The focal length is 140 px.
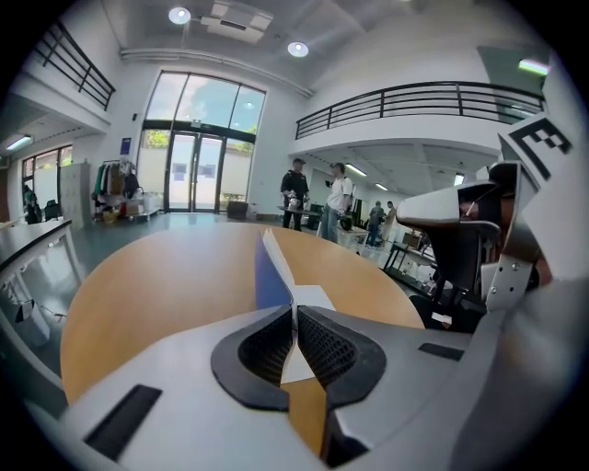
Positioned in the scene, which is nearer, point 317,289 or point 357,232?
point 317,289

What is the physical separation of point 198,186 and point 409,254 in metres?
4.838

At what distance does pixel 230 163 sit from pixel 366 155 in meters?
3.678

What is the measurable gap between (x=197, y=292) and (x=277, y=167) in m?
4.378

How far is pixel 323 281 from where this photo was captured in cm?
37.3

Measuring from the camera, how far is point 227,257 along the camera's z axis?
0.399 m

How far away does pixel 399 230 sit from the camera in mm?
5190

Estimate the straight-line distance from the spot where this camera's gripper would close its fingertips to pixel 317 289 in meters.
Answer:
0.245

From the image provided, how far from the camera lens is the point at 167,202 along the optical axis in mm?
2873

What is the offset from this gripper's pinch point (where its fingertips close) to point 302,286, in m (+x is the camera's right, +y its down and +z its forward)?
(0.017, 0.063, 0.225)

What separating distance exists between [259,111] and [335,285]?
4.876 meters

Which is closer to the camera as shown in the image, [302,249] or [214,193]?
[302,249]

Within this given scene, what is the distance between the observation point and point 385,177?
412.7 cm

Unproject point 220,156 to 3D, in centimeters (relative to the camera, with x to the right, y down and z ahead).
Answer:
(-194.0, -225.1, 320.3)

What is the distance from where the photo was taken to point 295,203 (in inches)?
92.02

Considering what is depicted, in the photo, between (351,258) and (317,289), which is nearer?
(317,289)

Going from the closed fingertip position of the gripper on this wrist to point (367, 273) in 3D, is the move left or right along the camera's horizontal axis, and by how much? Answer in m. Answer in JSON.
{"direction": "right", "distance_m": 0.260}

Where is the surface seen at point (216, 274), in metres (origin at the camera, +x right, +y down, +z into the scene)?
(-0.187, 0.087, 0.316)

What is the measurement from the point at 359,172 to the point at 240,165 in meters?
3.658

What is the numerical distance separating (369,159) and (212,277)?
14.307 feet

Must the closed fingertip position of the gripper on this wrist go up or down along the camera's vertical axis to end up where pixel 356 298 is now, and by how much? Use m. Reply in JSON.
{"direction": "down", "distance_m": 0.099}

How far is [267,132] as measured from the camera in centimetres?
338.9

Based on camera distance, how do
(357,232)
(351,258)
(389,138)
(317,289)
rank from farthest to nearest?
(357,232) → (389,138) → (351,258) → (317,289)

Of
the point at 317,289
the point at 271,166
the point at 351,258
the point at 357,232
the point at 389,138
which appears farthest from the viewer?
the point at 271,166

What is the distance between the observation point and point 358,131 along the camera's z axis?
2.080 metres

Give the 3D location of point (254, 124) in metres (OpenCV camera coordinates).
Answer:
(-1.080, -3.314, 3.256)

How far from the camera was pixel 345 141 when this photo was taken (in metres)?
2.333
